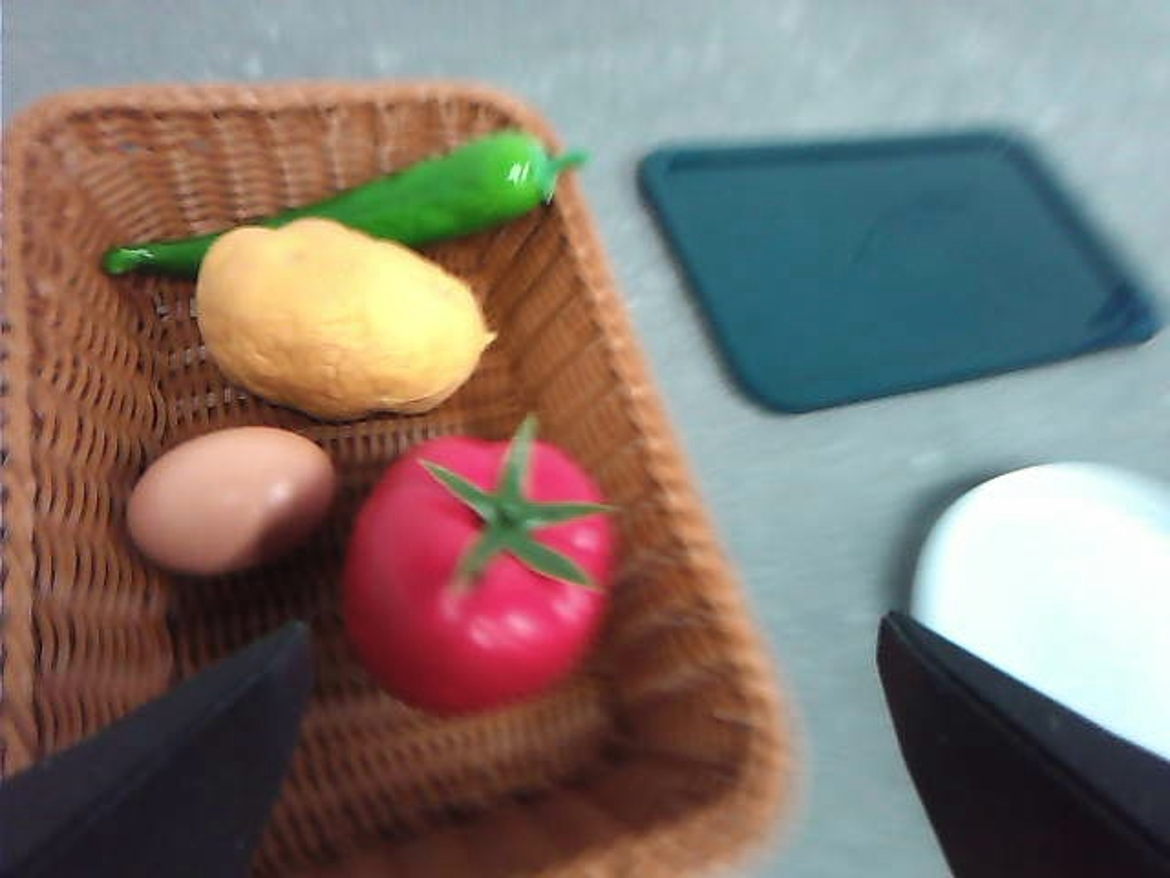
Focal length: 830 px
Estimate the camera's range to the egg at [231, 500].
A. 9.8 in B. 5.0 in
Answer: A. 9.8 in
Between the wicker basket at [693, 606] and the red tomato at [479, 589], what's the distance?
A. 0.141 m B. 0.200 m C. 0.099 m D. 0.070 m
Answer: D. 0.070 m
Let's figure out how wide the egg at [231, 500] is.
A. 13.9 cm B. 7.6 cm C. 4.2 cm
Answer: C. 4.2 cm
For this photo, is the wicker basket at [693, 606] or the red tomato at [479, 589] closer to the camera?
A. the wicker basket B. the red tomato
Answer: B. the red tomato
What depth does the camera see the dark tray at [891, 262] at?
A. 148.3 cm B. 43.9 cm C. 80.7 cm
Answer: B. 43.9 cm
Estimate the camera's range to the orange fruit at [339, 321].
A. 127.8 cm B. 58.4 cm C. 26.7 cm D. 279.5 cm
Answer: C. 26.7 cm
